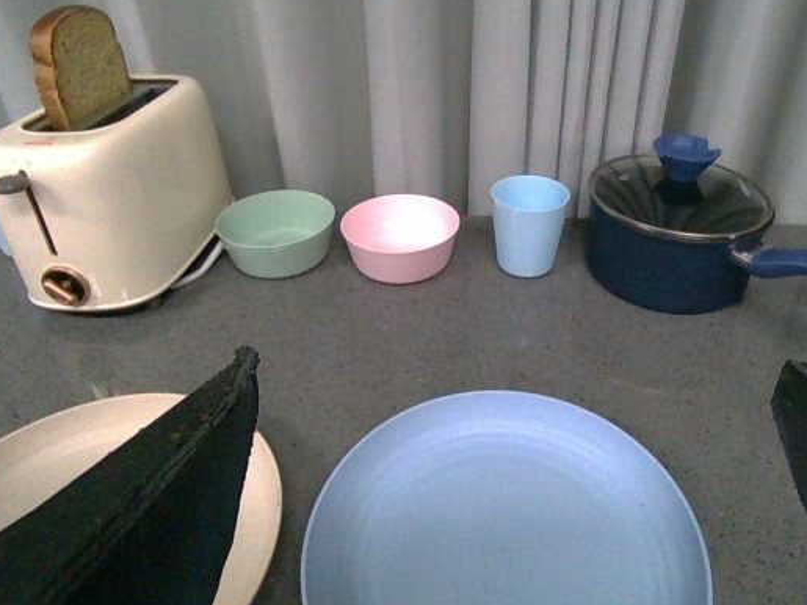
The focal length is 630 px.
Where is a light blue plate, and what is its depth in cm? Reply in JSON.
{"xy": [506, 503], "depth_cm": 39.0}
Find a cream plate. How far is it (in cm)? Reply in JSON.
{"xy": [21, 474], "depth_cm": 39.0}
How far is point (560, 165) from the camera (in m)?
0.689
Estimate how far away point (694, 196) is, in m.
0.573
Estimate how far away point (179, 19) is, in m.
0.635
